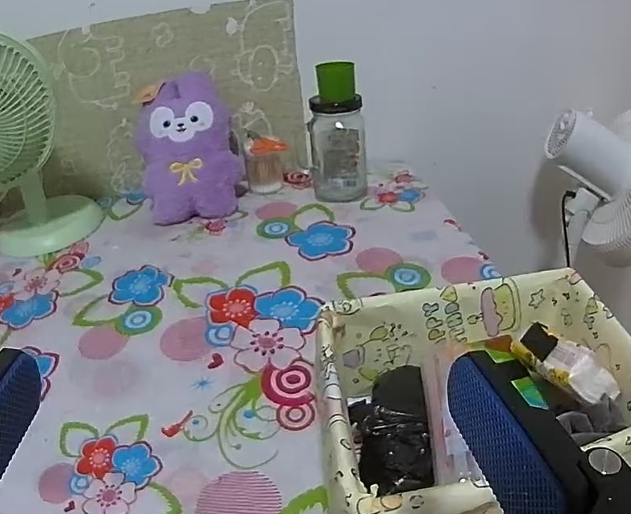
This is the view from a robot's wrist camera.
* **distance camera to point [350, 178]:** 26.1 inches
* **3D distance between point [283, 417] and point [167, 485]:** 4.0 inches
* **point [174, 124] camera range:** 25.3 inches
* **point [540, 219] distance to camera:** 36.6 inches
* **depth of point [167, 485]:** 12.2 inches
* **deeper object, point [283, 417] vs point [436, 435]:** point [283, 417]
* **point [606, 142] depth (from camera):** 26.5 inches
